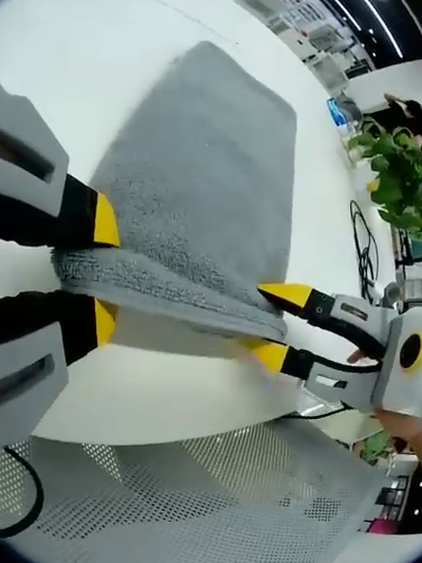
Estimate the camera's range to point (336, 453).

16.9cm

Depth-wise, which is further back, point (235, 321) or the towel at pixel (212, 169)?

the towel at pixel (212, 169)

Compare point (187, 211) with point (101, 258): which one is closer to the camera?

point (101, 258)

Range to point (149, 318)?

14.0cm

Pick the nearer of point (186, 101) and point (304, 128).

point (186, 101)

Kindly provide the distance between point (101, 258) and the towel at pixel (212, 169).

12.0cm

